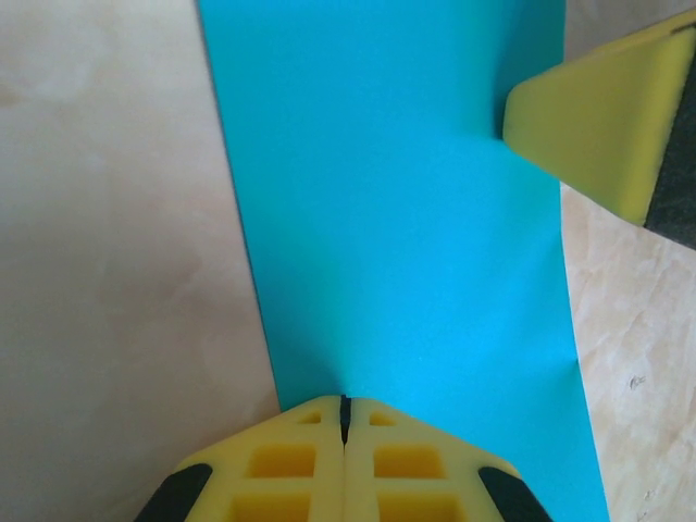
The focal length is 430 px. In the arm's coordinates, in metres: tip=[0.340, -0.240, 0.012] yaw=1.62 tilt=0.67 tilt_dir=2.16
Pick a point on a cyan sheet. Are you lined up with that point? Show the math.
Cyan sheet: at (405, 236)
Where the gripper would land if lowered vertically: (339, 416)
Offset right in the image ≈ 0.017 m
Offset up in the image ≈ 0.040 m
Image right, in the arm's axes = (cos(yaw), sin(yaw)) = (cos(1.62), sin(1.62)) = (-0.049, 0.999)
Image up, in the arm's axes = (-sin(yaw), cos(yaw)) = (-0.999, -0.049)
Move = offset right × image right + offset up × image up = 0.017 × (-0.049, 0.999) + 0.040 × (-0.999, -0.049) = (-0.041, 0.015) m
Target = tip + move = (0.340, -0.240) + (-0.041, 0.015) = (0.299, -0.225) m
Distance to move = √((-0.041)² + 0.015²) = 0.044 m
Lined up (within 0.02 m)? 0.044 ≥ 0.02, so no
